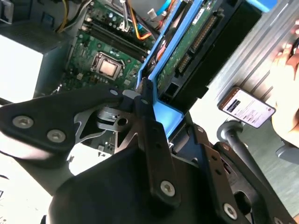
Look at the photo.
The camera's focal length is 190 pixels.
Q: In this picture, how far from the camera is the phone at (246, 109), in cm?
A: I'd say 51.7 cm.
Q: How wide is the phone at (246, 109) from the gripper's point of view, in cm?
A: Best guess: 7.8 cm.
